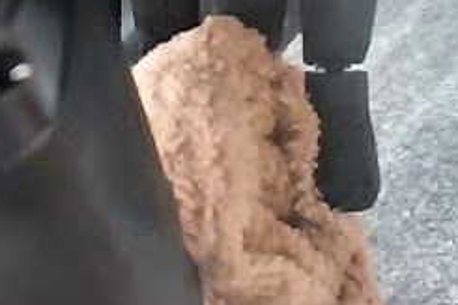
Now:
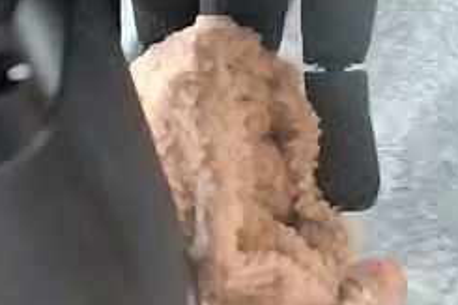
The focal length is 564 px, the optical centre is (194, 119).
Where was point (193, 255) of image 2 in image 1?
moved
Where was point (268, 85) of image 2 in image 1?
moved
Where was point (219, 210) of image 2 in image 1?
moved
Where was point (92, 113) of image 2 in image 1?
on the gripper
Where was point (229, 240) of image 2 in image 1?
moved
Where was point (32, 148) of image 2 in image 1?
on the gripper
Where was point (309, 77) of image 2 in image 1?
on the gripper
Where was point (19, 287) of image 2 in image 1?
on the gripper
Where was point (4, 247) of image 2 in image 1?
on the gripper
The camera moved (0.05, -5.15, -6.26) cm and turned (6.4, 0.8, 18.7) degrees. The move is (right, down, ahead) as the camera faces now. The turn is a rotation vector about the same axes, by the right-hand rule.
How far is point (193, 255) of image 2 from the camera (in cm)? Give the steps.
In image 1: it moved, so can't triangulate
Estimated depth ≈ 10.0 cm
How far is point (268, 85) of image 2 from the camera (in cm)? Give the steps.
In image 1: it moved, so can't triangulate
Estimated depth ≈ 12.2 cm
